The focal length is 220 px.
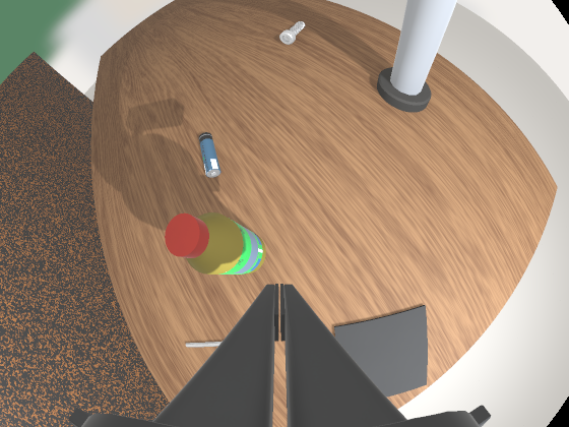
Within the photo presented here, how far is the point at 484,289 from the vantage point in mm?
186

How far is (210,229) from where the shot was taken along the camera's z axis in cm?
15.0

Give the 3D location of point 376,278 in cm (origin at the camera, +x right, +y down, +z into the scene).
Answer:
(10.3, 7.2, 22.1)

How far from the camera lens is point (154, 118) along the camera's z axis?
1.178ft

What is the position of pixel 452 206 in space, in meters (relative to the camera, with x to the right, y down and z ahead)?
(0.218, -0.008, 0.222)

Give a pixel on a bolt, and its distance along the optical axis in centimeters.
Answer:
[292,33], 32.3 centimeters

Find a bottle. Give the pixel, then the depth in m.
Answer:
(214, 244), 0.149 m

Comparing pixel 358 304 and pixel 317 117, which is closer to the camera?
pixel 358 304

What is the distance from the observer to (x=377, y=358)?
19.1 cm

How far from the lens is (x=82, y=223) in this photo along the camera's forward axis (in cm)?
51.6

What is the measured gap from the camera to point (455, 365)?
703 millimetres

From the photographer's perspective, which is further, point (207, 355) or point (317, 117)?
point (317, 117)

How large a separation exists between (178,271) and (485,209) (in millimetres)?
433

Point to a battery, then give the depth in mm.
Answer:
(209,155), 278 mm

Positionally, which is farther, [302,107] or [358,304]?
[302,107]

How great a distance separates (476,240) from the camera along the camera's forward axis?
0.671ft

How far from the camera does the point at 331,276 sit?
0.23m

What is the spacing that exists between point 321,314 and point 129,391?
1.814ft

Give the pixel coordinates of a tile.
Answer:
(390, 349)

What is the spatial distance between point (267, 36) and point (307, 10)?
16.5 centimetres

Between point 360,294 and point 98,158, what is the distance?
60.1cm
